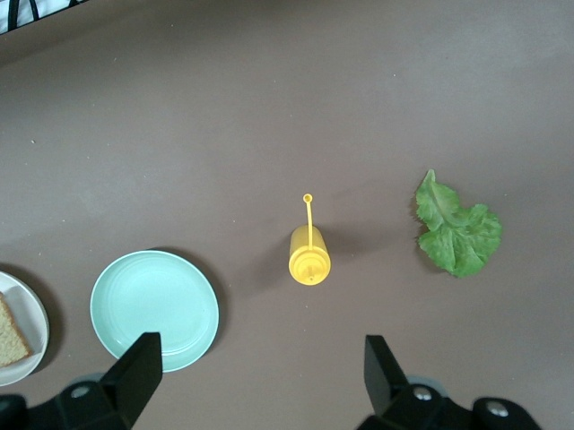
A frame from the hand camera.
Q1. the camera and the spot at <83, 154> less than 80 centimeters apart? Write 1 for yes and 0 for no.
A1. 1

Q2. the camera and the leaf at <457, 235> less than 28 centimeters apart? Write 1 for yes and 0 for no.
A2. 0

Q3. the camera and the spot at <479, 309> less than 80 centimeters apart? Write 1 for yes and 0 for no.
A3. 1

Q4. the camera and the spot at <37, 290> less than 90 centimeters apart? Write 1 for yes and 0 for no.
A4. 1

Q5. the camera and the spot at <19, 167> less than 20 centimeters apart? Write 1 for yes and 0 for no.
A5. 0

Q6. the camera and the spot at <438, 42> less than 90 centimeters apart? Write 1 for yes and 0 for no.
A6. 1

